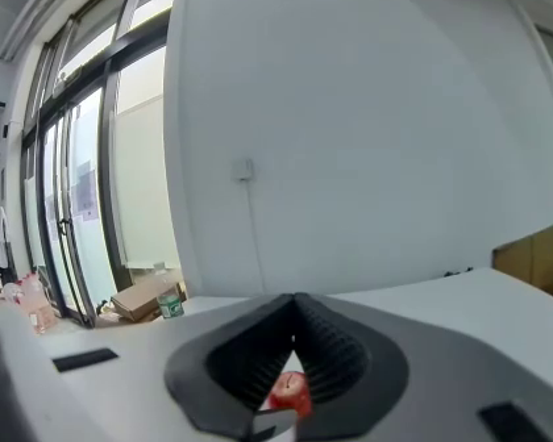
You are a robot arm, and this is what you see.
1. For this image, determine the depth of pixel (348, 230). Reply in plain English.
I'd say 734 mm.
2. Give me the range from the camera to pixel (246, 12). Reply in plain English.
I'd say 659 mm.
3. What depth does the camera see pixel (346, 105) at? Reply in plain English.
That's 661 mm.
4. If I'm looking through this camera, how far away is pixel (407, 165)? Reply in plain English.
It's about 650 mm away.
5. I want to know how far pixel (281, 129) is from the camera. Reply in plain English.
About 726 mm.
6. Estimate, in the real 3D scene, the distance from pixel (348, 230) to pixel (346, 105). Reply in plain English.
About 494 mm.
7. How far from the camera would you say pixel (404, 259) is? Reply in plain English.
Depth: 704 mm.
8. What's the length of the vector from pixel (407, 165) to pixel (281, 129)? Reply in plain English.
Best guess: 521 mm.
